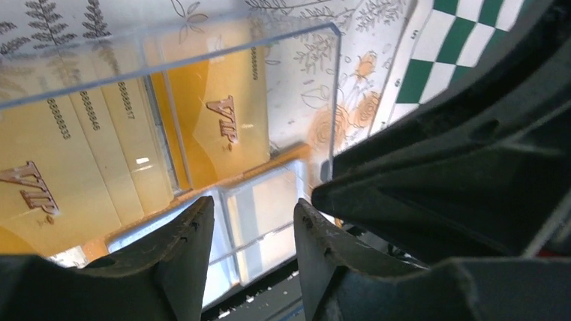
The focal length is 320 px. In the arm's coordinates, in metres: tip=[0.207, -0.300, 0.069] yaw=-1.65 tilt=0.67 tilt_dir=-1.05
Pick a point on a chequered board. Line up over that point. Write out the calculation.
Chequered board: pixel (468, 10)
Spot straight below the gripper: (207, 161)
Error right in the picture ≈ 0.245 m
Error up in the picture ≈ 0.072 m
Picture right, in the arm's axes = (cos(yaw), sin(yaw)) = (cos(-1.65), sin(-1.65)) = (-0.079, -0.997)
Picture up, in the arm's axes = (-sin(yaw), cos(yaw)) = (0.997, -0.079)
Move = error right × picture right + error up × picture up = 0.245 × (-0.079, -0.997) + 0.072 × (0.997, -0.079) = (0.052, -0.250) m
Target = tip + move = (0.207, -0.300) + (0.052, -0.250) = (0.259, -0.550) m
Length of the move = √(0.052² + (-0.250)²) = 0.255 m
Lined up before moving (within 0.02 m)? 0.255 ≥ 0.02, so no
